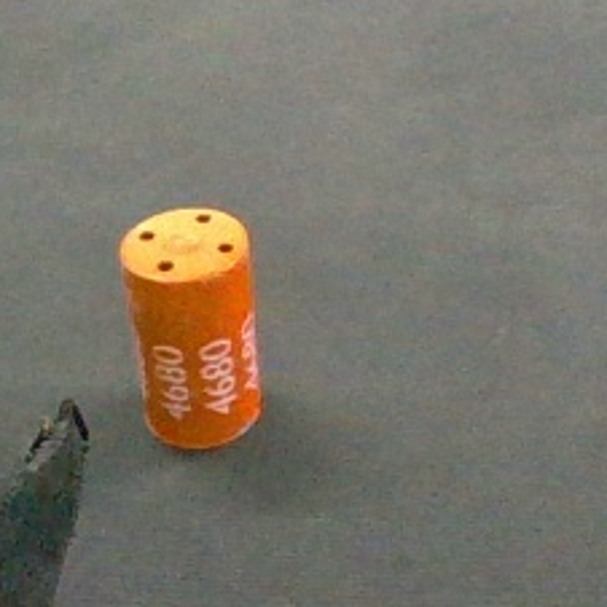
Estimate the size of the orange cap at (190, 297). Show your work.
Actual span ≈ 9.0 cm
Edges: (179, 210), (209, 447)
Apparent span = √((209 - 179)² + (447 - 210)²) = 239 px
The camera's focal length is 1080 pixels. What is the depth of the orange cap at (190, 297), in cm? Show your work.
Distance from the camera = focal length · actual span / apparent span = 1080 · 9.0 / 239 = 40.7 cm
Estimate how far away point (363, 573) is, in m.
0.361
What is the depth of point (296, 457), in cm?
40.5
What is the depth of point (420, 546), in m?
0.371
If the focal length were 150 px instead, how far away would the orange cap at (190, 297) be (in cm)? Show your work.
Distance from the camera = focal length · actual span / apparent span = 150 · 9.0 / 239 = 5.6 cm
